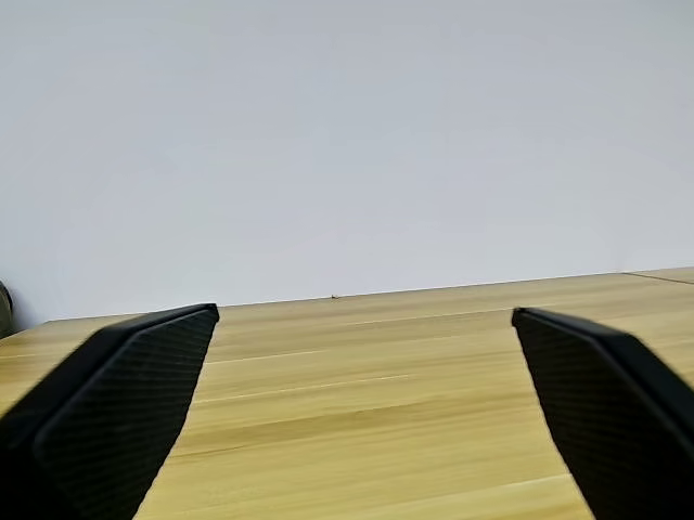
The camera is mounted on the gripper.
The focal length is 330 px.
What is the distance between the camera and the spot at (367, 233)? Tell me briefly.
0.768 m, roughly.
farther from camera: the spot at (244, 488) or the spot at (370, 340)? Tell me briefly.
The spot at (370, 340), I'd say.
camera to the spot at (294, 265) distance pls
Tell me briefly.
Close to 0.766 m.
